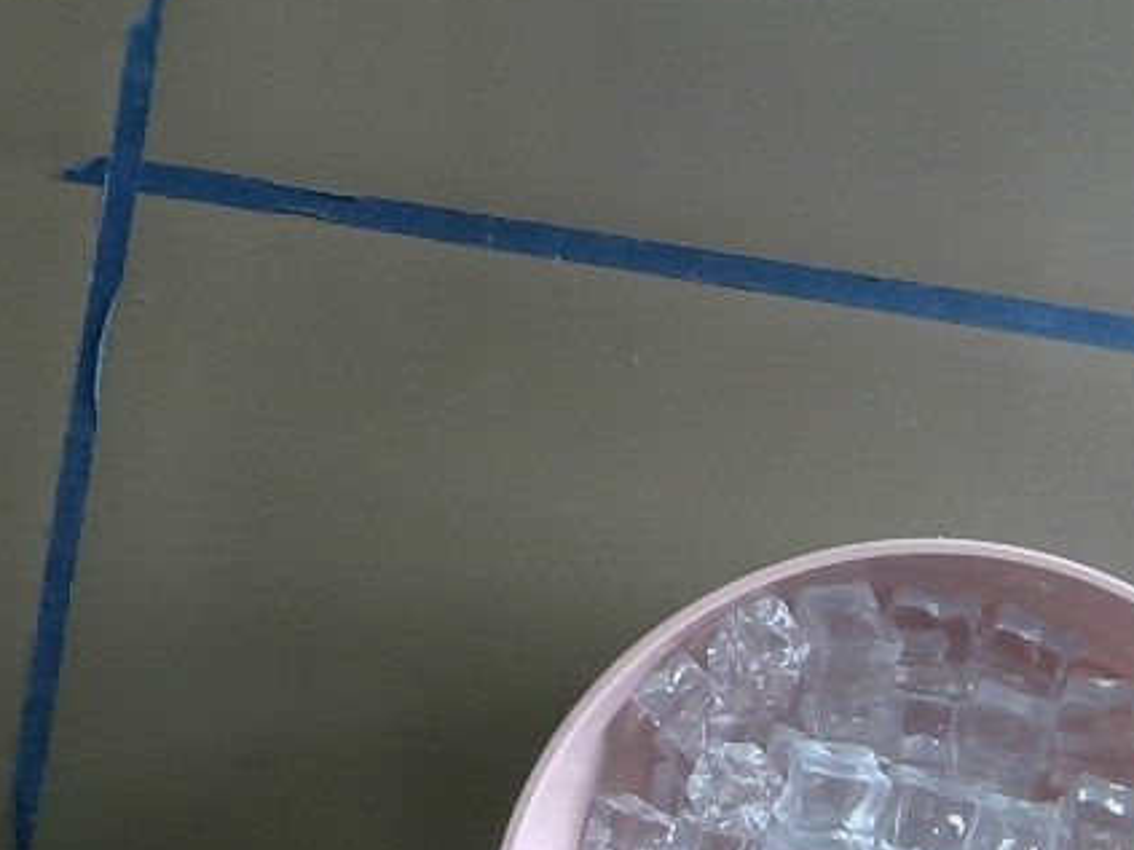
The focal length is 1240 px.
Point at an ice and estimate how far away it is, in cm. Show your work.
Position in the image: (625, 832)
Edges: (584, 829), (672, 839)
Apparent size = sqrt((672 - 584)**2 + (839 - 829)**2) = 89 px
Actual size ~ 2.4 cm
Distance = focal length * actual size / apparent size = 1240 * 2.4 / 89 = 33.4 cm
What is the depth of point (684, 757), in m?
0.33
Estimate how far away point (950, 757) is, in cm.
32.4
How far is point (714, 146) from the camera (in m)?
0.37
